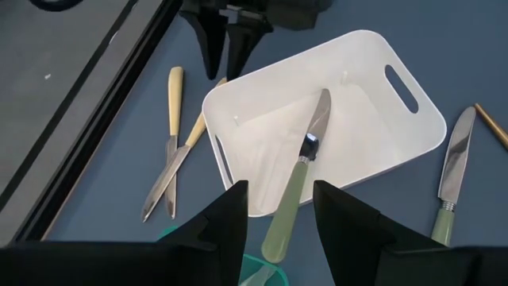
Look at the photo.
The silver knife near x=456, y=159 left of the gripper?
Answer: no
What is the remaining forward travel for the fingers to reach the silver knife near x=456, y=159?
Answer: 158 mm
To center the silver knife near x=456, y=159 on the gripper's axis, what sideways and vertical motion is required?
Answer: 205 mm to the right; 52 mm down
